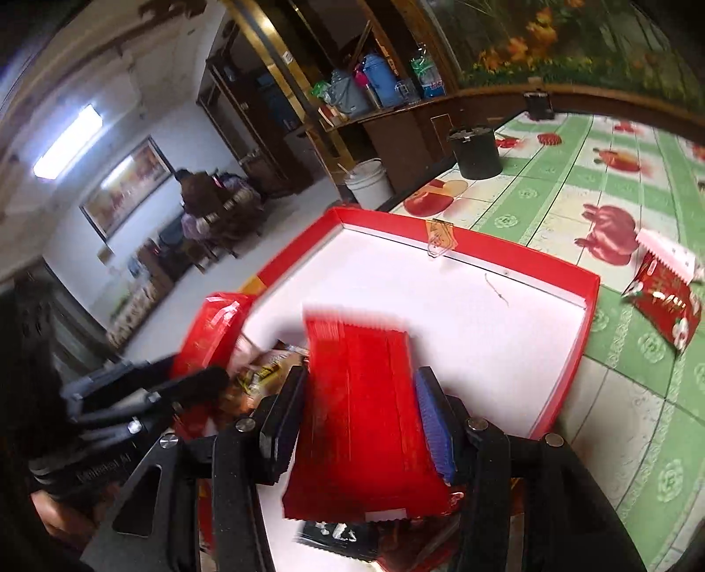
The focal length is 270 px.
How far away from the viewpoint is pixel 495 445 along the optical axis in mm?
63

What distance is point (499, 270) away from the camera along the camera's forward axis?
17.0 cm

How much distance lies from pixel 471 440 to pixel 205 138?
5258mm

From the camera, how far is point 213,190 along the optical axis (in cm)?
249.4

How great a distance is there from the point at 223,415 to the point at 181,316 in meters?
3.168

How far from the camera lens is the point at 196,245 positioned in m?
3.265

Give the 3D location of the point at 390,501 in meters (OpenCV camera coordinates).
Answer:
(0.011, 0.074, 0.081)

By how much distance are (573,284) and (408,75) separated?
5.070 feet

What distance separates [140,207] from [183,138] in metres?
1.378

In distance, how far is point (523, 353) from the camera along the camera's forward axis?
5.16 inches

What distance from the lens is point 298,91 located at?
1613mm

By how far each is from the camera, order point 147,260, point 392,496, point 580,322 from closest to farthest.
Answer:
point 392,496 < point 580,322 < point 147,260

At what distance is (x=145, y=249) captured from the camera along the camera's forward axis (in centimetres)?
312.5

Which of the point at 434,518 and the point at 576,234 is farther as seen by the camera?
the point at 576,234

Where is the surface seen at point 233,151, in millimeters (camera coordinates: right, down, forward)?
(-2194, -2649, 3826)

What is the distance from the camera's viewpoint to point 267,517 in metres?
0.120

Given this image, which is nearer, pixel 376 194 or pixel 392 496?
pixel 392 496

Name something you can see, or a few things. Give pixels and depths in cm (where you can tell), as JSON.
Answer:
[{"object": "loose red packet", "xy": [665, 299]}, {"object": "green patterned tablecloth", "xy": [617, 374]}, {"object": "black pot", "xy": [475, 152], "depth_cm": 26.5}]
